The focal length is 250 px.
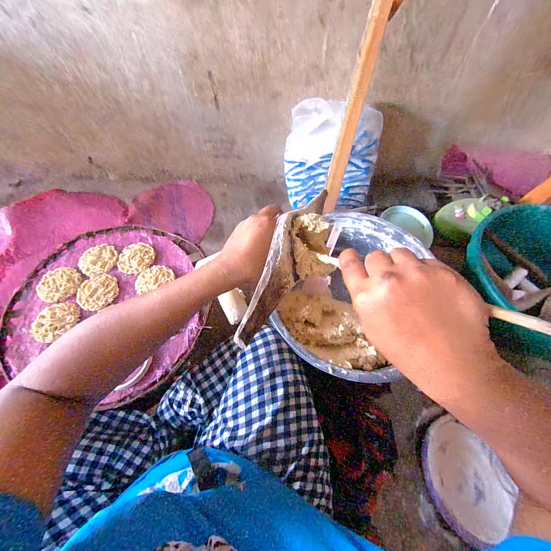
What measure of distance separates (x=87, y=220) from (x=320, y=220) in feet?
3.03

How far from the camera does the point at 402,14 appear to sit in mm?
555

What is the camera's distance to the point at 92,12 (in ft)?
1.92

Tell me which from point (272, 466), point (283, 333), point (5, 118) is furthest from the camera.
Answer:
point (5, 118)

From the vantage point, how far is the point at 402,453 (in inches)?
20.69

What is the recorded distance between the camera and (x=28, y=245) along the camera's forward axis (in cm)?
78.2

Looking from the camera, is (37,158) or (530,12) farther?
(37,158)

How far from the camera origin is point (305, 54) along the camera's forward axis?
0.63 metres

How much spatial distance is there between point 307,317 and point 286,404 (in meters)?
0.18

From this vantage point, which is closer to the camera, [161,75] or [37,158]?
[161,75]

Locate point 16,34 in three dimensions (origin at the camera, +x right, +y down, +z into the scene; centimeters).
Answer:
(-65.5, -60.7, 61.9)

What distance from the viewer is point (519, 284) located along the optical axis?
2.262 feet

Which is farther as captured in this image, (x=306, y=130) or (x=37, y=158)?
(x=37, y=158)

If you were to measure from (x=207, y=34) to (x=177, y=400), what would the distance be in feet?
2.80

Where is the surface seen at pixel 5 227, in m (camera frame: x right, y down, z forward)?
(-0.863, -0.155, 0.784)

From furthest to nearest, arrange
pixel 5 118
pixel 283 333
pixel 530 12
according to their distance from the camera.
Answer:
pixel 5 118, pixel 530 12, pixel 283 333

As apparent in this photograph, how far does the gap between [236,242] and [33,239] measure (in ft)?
2.97

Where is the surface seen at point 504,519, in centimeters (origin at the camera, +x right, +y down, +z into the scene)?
(42.9, 45.7, 45.9)

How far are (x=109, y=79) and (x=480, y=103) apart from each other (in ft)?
3.65

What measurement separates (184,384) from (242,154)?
0.76 meters

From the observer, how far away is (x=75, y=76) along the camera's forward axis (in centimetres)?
69.9

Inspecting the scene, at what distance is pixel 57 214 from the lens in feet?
2.75

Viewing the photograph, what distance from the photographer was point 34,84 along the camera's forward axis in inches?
28.74
